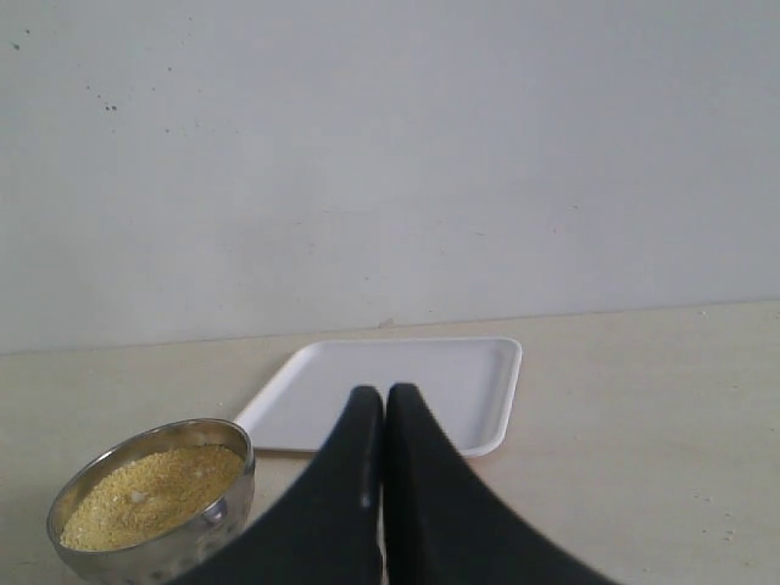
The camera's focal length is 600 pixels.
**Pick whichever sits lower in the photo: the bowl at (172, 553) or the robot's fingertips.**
In the photo, the bowl at (172, 553) appears lower than the robot's fingertips.

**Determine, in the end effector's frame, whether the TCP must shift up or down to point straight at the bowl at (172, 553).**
Go down.

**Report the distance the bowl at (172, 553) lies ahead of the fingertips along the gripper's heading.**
Approximately 19.0 cm.

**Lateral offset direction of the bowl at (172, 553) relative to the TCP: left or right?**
Left, I think.

